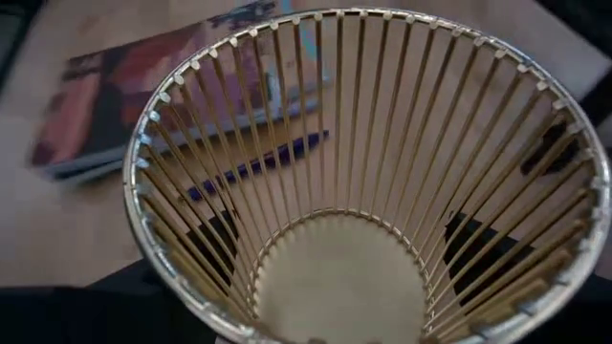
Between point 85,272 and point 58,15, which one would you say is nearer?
point 85,272

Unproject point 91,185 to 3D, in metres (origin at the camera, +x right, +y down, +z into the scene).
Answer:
(-0.202, 0.011, 0.287)

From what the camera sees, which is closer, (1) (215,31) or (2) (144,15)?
(1) (215,31)

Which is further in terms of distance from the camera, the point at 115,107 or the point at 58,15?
the point at 58,15

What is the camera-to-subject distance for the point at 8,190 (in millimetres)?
298

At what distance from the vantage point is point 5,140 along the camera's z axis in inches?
13.08

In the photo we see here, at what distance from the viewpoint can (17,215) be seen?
0.923 ft

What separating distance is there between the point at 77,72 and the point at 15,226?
0.540 ft

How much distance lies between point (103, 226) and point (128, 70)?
16.1cm

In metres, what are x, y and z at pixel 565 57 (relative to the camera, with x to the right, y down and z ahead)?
(0.246, -0.111, 0.292)

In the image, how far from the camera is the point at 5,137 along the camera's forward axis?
1.101 ft

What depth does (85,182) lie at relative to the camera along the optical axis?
0.950 feet

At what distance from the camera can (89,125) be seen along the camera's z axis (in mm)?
277

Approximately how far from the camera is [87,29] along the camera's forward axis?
420 mm

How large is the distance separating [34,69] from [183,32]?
21.6 centimetres

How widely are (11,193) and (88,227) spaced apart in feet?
0.338

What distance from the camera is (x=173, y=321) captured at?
6.5 centimetres

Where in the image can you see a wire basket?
(363, 182)
